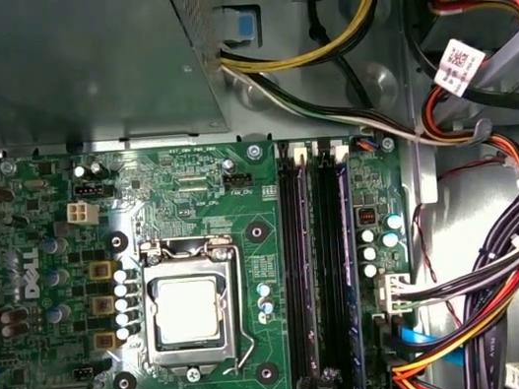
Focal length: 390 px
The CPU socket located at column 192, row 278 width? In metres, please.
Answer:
0.050 metres
